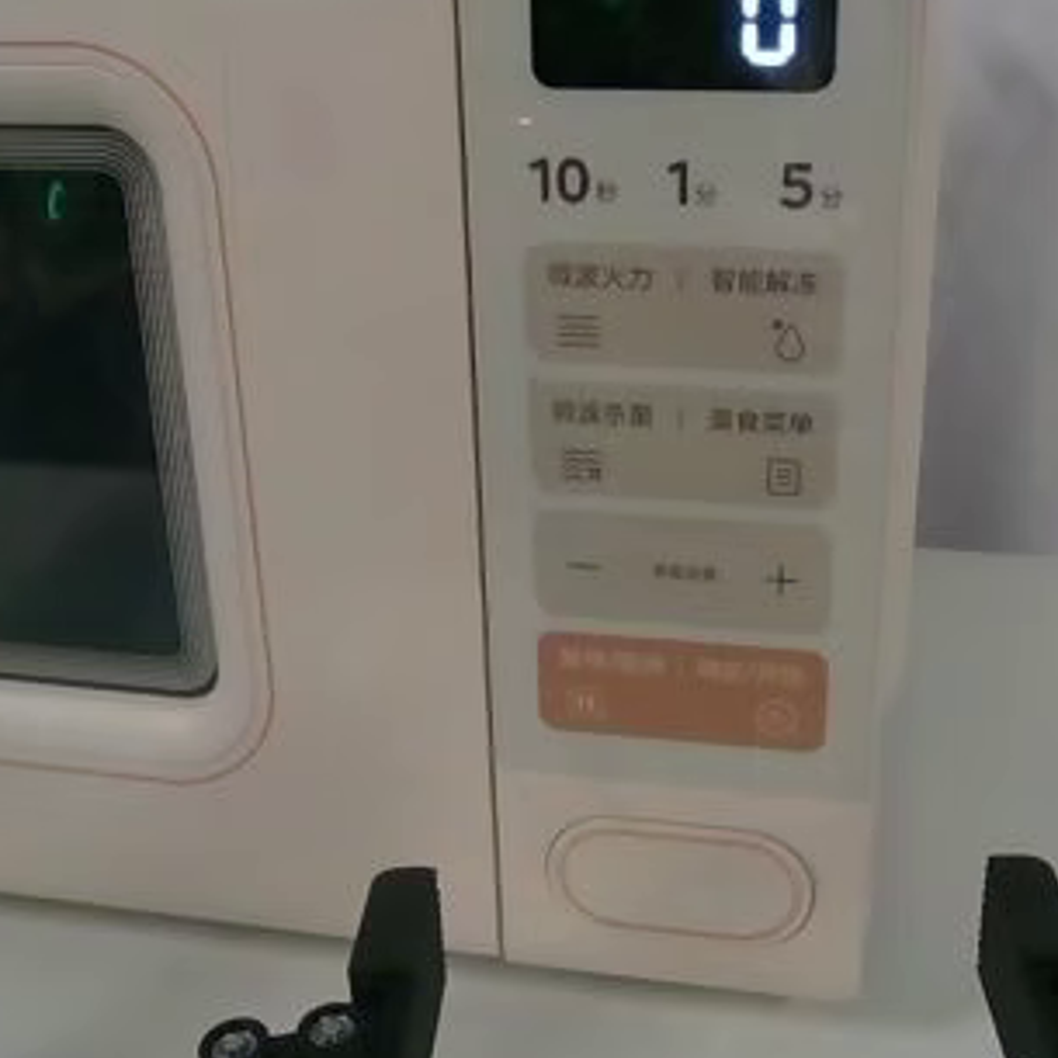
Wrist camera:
Looking at this picture, how long is the button seen at 636,875?
(1) 5.7 cm
(2) 3.3 cm
(3) 1.9 cm
(1) 5.7 cm

